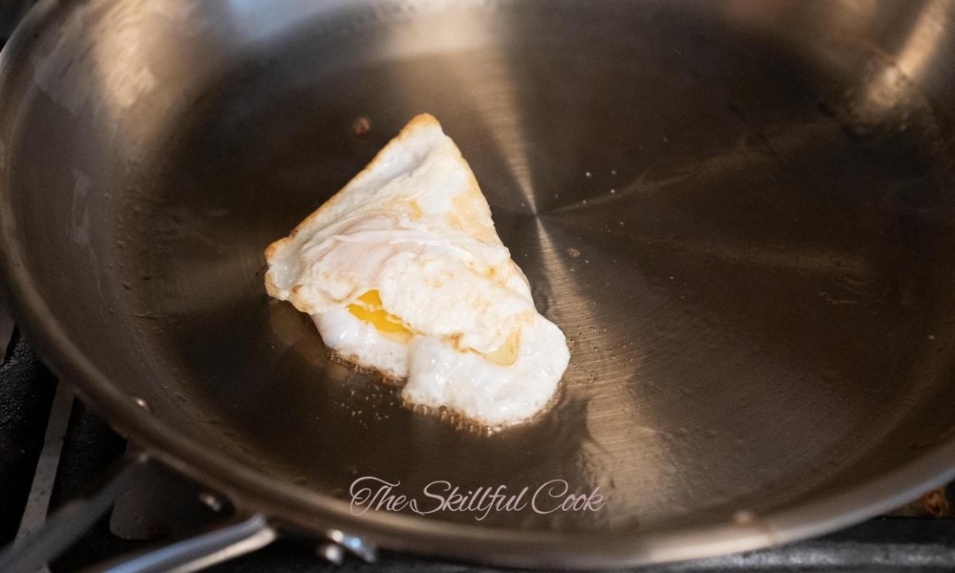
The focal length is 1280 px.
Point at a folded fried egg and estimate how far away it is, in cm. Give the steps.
Pixel: (423, 284)
Opposite edges: (340, 192), (535, 413)
Size in the image = √((535 - 340)² + (413 - 192)²) = 295 px
Physical size ≈ 8.6 cm
Depth = focal length × physical size / size in the image = 1280 × 8.6 / 295 = 37.3 cm
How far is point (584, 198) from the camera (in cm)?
43.2
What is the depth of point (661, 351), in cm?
38.8
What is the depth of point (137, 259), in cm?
40.6
